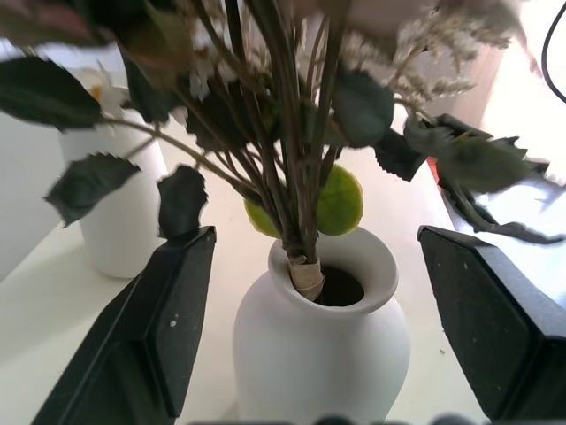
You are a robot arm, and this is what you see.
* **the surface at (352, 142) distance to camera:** 8.1 centimetres
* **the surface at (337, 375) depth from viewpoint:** 12.7 centimetres
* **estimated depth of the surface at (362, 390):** 13.0 centimetres
